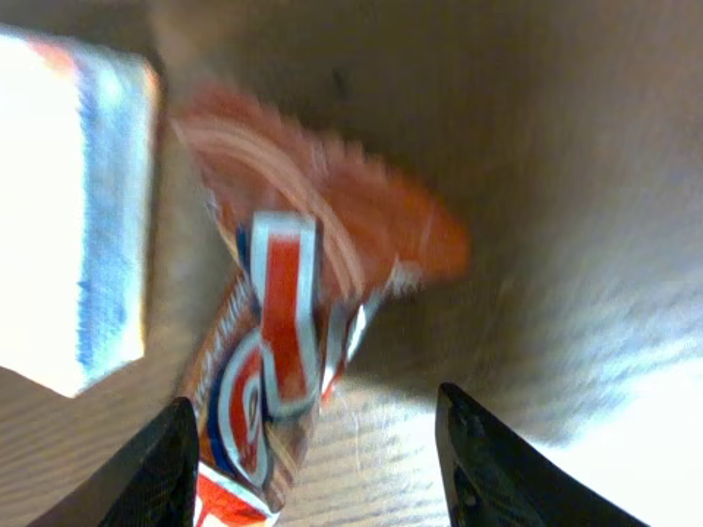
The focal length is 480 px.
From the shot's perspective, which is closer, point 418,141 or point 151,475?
point 151,475

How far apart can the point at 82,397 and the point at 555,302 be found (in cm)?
13.0

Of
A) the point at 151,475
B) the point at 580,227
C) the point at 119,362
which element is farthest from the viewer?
the point at 119,362

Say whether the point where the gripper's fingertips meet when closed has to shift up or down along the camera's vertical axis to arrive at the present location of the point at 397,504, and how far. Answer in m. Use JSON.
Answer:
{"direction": "down", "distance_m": 0.023}

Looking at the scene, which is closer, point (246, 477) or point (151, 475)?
point (151, 475)

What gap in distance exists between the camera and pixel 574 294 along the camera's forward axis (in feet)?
0.306

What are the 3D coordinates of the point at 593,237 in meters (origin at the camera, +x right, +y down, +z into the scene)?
(0.043, -0.005, 0.090)

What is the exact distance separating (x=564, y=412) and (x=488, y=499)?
34mm

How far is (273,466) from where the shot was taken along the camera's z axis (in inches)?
3.85

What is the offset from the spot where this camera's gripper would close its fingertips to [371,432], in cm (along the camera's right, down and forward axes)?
(1.4, 0.5, 1.8)

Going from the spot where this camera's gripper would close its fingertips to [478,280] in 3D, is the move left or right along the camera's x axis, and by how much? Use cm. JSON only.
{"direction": "right", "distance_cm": 3.4}

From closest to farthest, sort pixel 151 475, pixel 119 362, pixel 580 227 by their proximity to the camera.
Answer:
pixel 151 475, pixel 580 227, pixel 119 362

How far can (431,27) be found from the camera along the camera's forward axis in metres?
0.088

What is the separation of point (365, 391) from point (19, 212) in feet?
0.270

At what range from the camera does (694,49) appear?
0.079 m

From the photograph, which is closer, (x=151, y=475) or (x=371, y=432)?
(x=151, y=475)

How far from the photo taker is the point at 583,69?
0.084 metres

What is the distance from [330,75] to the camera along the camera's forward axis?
94mm

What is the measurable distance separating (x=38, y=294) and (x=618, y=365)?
0.116 metres

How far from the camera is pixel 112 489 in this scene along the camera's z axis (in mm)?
59

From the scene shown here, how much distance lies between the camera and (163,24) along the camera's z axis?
10.0cm

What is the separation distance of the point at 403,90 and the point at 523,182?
0.092ft

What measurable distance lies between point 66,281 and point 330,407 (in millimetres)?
65

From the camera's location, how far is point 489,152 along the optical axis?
9.1cm

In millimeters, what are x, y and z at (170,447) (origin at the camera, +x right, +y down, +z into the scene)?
(-30, 30, 75)

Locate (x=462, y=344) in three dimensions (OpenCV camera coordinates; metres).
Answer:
(0.023, 0.017, 0.101)

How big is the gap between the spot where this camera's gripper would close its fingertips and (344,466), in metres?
0.028
